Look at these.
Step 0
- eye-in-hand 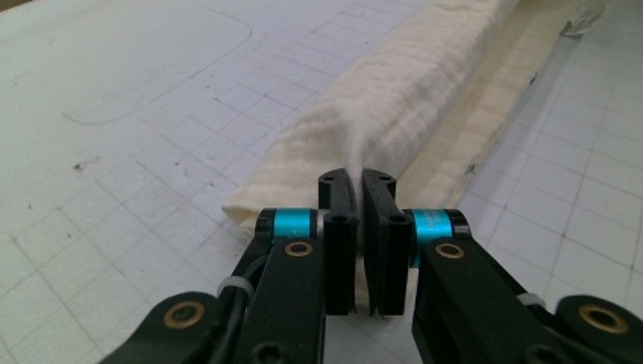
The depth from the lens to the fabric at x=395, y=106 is 120 millimeters.
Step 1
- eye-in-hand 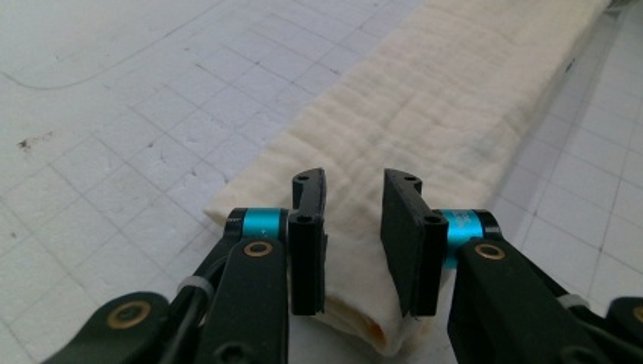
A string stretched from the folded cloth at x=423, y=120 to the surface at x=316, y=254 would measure 73 millimeters.
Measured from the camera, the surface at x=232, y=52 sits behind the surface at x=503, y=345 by 124 millimeters.
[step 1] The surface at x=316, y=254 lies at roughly 72 millimeters from the camera.
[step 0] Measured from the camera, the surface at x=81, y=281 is 130 millimeters away.
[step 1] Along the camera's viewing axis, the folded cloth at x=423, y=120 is 120 millimeters out.
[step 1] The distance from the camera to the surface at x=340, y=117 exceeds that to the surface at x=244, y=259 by 60 millimeters.
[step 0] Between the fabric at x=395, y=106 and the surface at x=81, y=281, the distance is 140 millimeters.
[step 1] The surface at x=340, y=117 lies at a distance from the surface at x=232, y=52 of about 85 millimeters.
